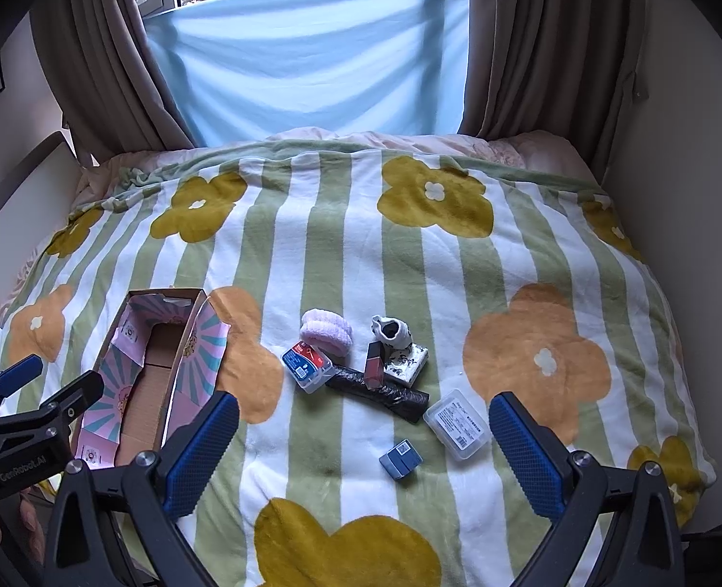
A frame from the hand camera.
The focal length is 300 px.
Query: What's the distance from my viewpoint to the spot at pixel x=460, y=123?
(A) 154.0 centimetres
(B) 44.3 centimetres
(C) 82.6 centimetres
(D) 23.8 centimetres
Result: (C) 82.6 centimetres
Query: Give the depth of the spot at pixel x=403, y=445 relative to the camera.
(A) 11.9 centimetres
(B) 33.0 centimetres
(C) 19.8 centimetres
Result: (B) 33.0 centimetres
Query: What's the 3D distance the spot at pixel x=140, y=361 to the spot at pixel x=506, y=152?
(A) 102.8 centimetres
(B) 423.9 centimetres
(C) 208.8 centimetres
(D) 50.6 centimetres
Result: (A) 102.8 centimetres
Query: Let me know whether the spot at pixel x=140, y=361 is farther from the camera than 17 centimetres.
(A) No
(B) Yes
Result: (B) Yes
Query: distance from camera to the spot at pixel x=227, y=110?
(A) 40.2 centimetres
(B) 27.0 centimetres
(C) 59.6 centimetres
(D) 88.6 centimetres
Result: (D) 88.6 centimetres
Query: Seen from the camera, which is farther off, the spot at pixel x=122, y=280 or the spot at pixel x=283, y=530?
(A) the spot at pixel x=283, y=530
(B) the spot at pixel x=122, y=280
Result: (B) the spot at pixel x=122, y=280
